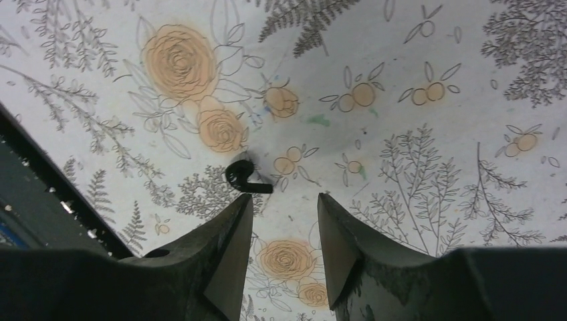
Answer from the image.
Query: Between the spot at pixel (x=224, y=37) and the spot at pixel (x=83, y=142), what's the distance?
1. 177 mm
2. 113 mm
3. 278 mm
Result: 2
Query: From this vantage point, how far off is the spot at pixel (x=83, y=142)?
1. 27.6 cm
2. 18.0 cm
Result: 2
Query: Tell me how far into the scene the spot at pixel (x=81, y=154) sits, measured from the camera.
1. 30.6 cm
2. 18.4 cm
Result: 2
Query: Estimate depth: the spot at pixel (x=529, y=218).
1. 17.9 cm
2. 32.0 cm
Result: 1
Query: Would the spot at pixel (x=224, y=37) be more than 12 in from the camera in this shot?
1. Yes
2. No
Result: 2
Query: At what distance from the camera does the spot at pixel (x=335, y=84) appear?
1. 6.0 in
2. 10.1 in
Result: 1
